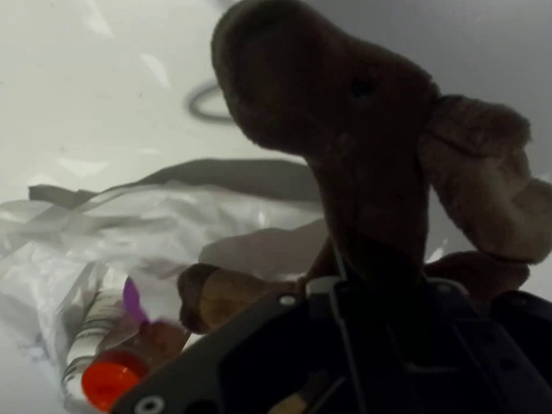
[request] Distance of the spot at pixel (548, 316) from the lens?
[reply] 4.3 inches
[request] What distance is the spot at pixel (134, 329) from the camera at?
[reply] 12.5 inches
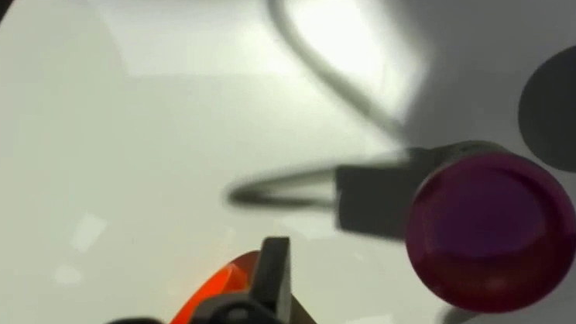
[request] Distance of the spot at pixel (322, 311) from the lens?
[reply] 9.8 inches
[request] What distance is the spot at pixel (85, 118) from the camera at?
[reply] 9.9 inches
